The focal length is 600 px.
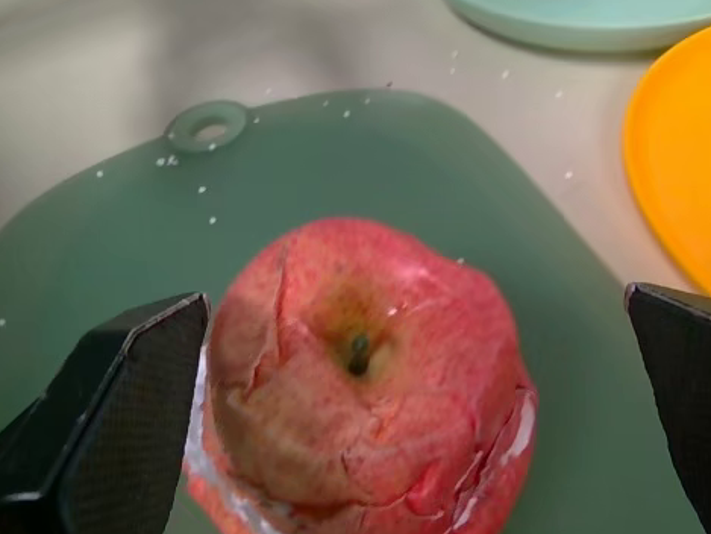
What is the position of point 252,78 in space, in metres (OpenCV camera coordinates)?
(-0.049, -0.090, 0.283)

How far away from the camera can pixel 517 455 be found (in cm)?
11.7

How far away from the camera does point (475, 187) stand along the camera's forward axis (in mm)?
222

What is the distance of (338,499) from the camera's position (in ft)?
0.313

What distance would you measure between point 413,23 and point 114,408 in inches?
10.77

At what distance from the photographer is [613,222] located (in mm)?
207

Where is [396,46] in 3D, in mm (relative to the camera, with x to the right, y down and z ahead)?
(20, -106, 285)

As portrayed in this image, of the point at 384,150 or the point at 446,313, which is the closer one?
the point at 446,313

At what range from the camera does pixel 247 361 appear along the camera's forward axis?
10.5 centimetres

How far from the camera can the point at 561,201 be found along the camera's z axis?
0.215m

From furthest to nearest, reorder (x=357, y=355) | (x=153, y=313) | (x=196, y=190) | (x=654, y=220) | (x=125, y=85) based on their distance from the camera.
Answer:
(x=125, y=85) → (x=196, y=190) → (x=654, y=220) → (x=357, y=355) → (x=153, y=313)

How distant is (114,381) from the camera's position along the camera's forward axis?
6.7cm

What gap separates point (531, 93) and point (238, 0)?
0.578 feet

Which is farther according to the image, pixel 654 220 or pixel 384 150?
pixel 384 150

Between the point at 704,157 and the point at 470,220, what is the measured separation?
90mm

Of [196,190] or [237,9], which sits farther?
[237,9]

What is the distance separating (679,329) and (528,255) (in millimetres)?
119

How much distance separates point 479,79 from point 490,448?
0.194 metres

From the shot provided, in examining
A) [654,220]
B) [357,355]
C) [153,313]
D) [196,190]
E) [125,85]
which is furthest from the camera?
[125,85]

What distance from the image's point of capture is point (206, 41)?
308 millimetres

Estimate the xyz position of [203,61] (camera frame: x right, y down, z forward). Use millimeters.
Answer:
(-75, -103, 297)

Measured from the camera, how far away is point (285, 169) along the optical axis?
23.8cm

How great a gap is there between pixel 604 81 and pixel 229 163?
0.162m
